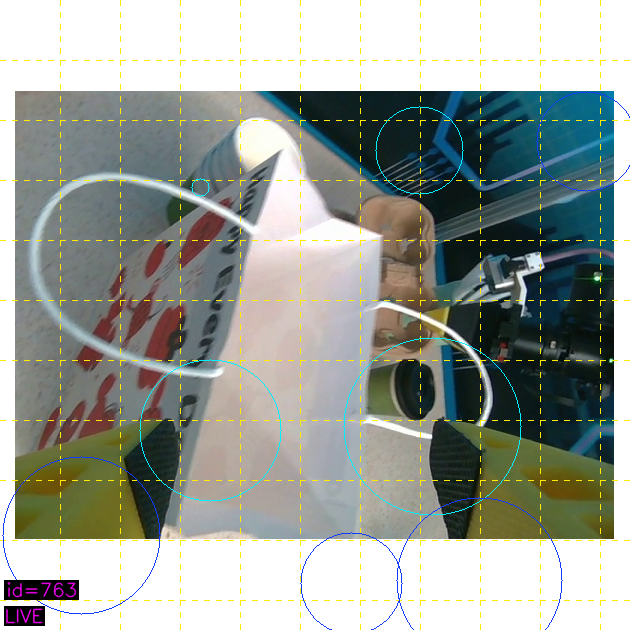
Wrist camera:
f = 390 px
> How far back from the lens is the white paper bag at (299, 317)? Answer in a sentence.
Its depth is about 32.6 cm.
